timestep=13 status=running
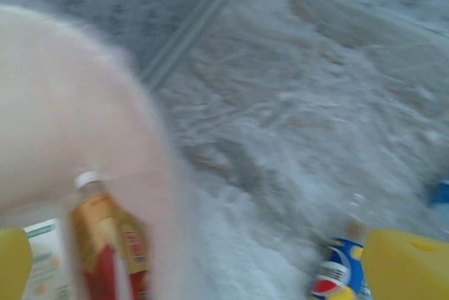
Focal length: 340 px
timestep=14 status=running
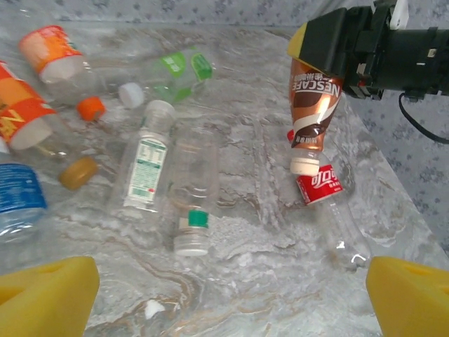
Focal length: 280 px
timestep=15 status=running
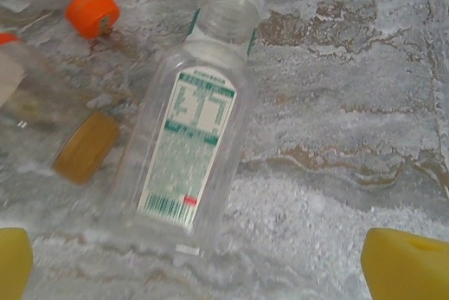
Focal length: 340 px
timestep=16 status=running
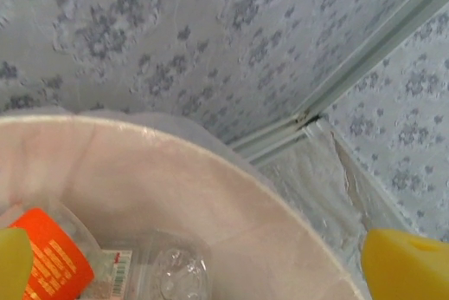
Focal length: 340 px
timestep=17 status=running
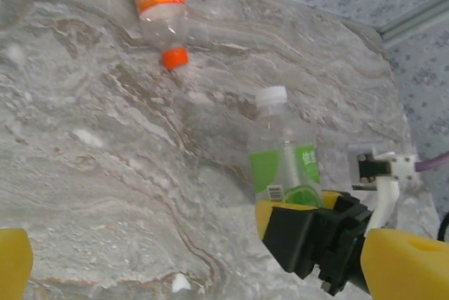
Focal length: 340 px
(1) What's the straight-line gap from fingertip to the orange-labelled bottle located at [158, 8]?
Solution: approximately 34.6 cm
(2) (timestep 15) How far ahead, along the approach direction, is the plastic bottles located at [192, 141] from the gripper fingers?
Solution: approximately 7.3 cm
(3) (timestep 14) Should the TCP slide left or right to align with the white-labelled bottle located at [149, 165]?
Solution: left
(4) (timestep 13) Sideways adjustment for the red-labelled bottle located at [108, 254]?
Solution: left 8.6 cm
